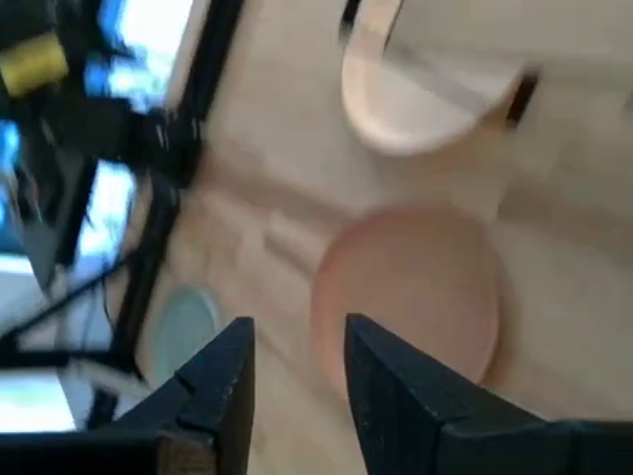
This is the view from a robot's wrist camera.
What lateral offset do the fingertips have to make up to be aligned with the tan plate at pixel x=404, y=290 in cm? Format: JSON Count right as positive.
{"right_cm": 12.2}
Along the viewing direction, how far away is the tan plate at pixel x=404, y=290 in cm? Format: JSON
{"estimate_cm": 41.1}
